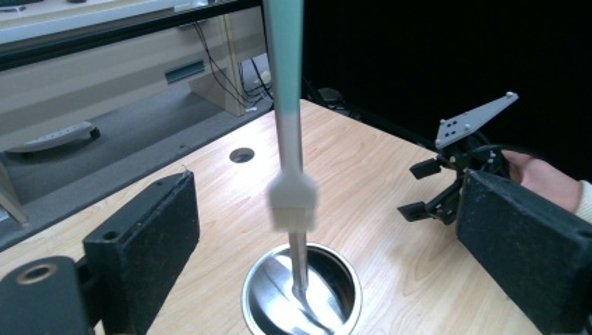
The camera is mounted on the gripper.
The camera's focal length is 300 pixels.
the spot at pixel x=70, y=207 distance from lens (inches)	54
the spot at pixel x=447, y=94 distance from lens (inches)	39
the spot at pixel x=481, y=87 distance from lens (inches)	35
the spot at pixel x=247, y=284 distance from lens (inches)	15
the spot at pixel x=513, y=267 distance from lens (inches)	3
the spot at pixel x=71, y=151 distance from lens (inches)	67
